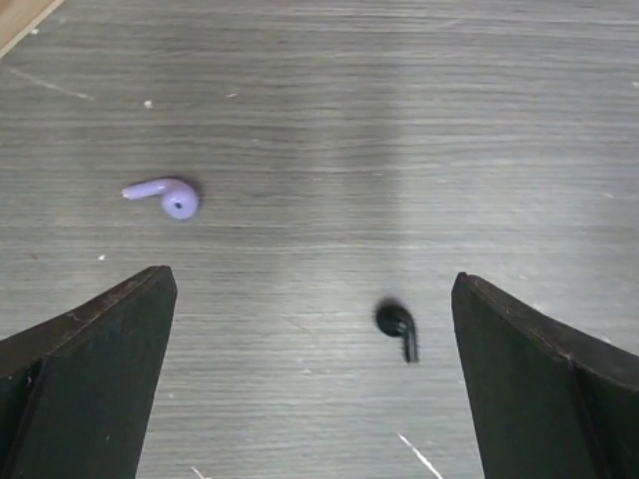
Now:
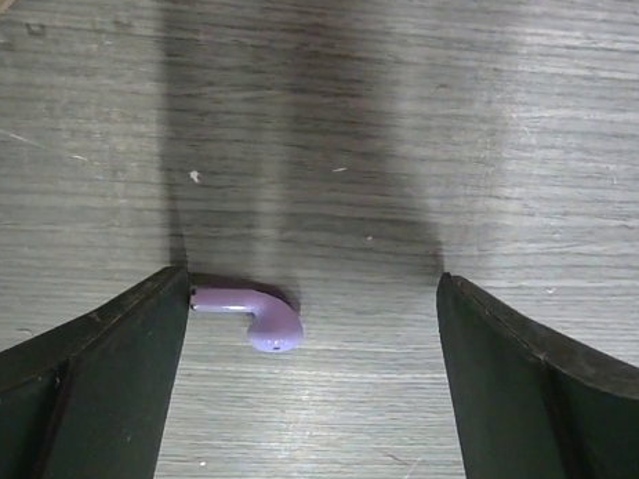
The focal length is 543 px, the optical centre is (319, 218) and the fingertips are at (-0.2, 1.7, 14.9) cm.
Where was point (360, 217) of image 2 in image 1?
[249, 125]
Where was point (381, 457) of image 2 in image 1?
[290, 326]
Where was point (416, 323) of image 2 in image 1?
[295, 203]
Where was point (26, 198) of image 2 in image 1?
[50, 123]
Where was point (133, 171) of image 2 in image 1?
[112, 103]
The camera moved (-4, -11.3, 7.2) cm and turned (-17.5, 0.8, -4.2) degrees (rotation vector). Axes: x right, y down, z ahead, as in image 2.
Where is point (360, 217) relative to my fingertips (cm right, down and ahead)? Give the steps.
Same point in image 1: (249, 125)
Lens distortion: small
Without the rotation = (249, 125) rotated by (17.5, -0.8, 4.2) degrees = (247, -68)
Disparity in y = -68 - 217 = -285 px
Pixels from centre = -68 - 218 = -286 px
Depth = (focal length * move down - pixels from centre * move ahead) / disparity = (543 * (-11.3) - (-286) * 7.2) / (-285) = (-6135.9 - (-2059.2)) / (-285) = -4076.7 / (-285) = 14.3 cm
Right of the camera = (x - centre x) * depth / focal length = (360 - 319) * 14.3 / 543 = 1.1 cm
Down from the camera = (y - centre y) * depth / focal length = (217 - 218) * 14.3 / 543 = 0.0 cm
From the fingertips = (right, down, depth) - fingertips = (1.1, 0.0, 14.3) - (-0.2, 1.7, 14.9) = (1.3, -1.7, -0.6) cm
Between the fingers? maybe
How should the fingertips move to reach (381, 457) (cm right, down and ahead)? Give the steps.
Same point in image 1: (290, 326)
Lens distortion: small
Without the rotation = (290, 326) rotated by (17.5, -0.8, 4.2) degrees = (281, 156)
Disparity in y = 156 - 457 = -301 px
Pixels from centre = 156 - 218 = -62 px
Depth = (focal length * move down - pixels from centre * move ahead) / disparity = (543 * (-11.3) - (-62) * 7.2) / (-301) = (-6135.9 - (-446.4)) / (-301) = -5689.5 / (-301) = 18.9 cm
Right of the camera = (x - centre x) * depth / focal length = (381 - 319) * 18.9 / 543 = 2.2 cm
Down from the camera = (y - centre y) * depth / focal length = (457 - 218) * 18.9 / 543 = 8.3 cm
From the fingertips = (right, down, depth) - fingertips = (2.2, 8.3, 18.9) - (-0.2, 1.7, 14.9) = (2.4, 6.6, 4.0) cm
Between the fingers? no
